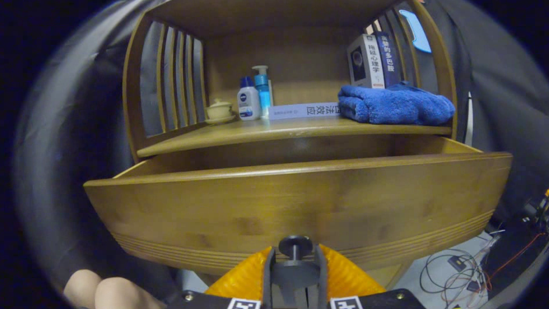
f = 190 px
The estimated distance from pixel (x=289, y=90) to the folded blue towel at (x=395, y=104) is 15.8 in.
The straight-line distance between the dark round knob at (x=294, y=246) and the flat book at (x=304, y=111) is 13.9 in.
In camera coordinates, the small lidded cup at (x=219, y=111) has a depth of 20.1 in.
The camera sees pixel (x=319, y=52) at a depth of 20.5 in.
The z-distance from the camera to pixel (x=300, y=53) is 20.8 in.
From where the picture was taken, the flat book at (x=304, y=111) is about 16.4 in away.
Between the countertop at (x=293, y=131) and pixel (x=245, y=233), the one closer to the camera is pixel (x=245, y=233).
